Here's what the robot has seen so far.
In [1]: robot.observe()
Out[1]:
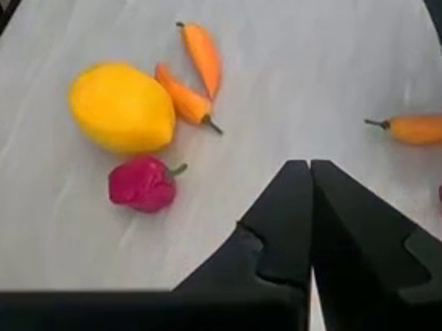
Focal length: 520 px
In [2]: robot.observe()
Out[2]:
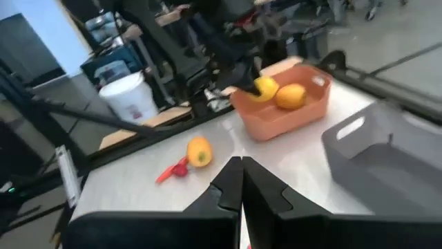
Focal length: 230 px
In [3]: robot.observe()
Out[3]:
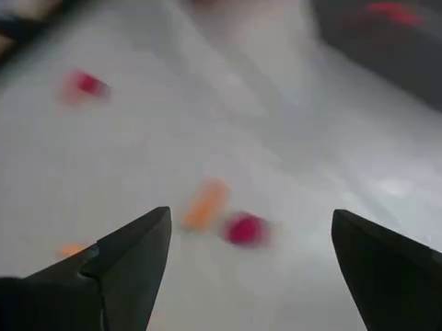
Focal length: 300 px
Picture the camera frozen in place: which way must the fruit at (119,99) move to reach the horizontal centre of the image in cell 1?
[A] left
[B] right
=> B
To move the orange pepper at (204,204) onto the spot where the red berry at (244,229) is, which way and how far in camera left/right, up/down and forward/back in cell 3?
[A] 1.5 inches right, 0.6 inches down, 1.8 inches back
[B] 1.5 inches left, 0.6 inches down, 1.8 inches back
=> A
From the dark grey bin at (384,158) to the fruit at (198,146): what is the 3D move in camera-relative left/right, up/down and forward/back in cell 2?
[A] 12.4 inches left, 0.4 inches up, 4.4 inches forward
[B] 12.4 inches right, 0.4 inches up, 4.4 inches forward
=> A
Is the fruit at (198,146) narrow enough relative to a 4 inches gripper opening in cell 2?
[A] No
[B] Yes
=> B
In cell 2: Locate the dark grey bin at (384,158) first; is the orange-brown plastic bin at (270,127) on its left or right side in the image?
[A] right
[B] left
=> B
